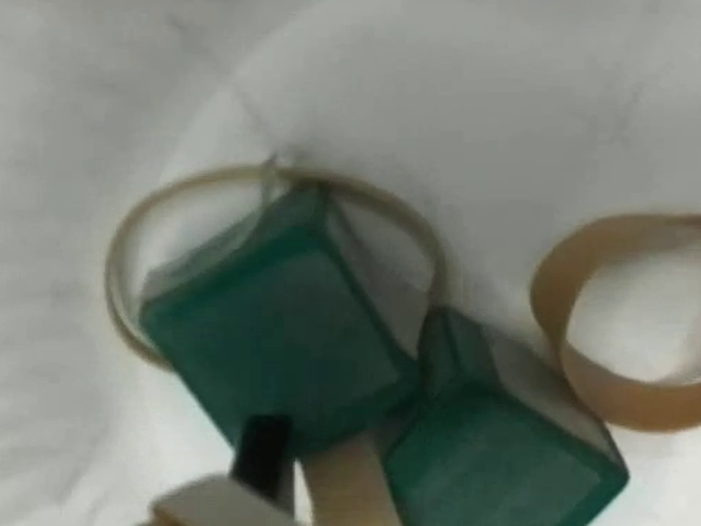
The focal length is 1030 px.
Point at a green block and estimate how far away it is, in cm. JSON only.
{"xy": [283, 321], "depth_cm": 16.6}
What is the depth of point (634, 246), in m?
0.18
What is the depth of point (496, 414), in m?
0.17
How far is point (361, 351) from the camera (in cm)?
16.8
